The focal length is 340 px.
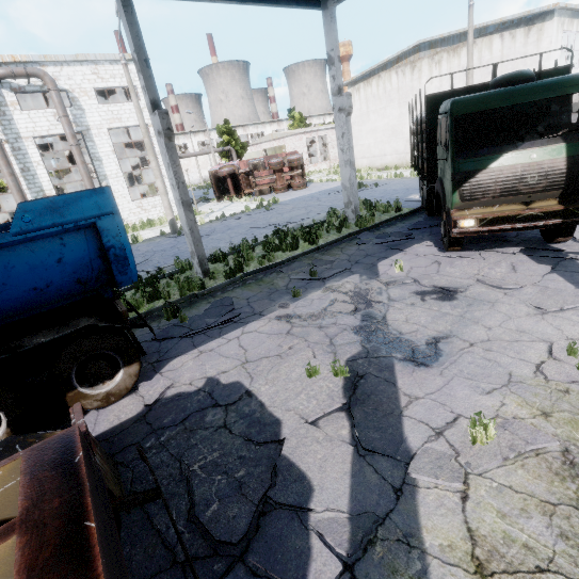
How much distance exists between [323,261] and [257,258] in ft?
7.25

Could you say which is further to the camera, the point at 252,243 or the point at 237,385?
the point at 252,243

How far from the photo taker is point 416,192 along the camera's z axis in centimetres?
1843

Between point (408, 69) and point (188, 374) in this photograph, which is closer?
point (188, 374)

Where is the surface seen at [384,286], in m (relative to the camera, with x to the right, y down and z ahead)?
(2.21, -0.08, 7.97)

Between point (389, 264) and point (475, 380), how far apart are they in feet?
16.1

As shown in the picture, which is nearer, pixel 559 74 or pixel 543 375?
pixel 543 375

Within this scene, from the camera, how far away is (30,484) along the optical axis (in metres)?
2.14

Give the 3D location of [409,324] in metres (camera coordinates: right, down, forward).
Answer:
(2.19, 0.64, 6.24)

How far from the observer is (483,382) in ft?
15.1

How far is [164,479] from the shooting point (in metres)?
4.05

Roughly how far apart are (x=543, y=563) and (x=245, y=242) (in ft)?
39.5

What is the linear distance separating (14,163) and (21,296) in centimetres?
2301

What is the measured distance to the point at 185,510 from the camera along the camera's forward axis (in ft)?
11.8

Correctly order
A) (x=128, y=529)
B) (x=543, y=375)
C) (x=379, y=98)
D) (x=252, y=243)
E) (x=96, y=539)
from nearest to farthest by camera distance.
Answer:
(x=96, y=539)
(x=128, y=529)
(x=543, y=375)
(x=252, y=243)
(x=379, y=98)

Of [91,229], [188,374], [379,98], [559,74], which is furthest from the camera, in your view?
[379,98]

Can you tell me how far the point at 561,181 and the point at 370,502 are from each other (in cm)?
706

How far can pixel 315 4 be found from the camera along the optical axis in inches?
468

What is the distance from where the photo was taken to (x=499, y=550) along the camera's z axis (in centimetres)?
282

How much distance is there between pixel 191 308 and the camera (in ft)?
28.8

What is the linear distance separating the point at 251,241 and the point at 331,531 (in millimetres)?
12349

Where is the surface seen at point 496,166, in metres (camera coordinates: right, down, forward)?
(4.21, -2.50, 6.93)

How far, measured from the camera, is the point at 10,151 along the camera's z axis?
836 inches
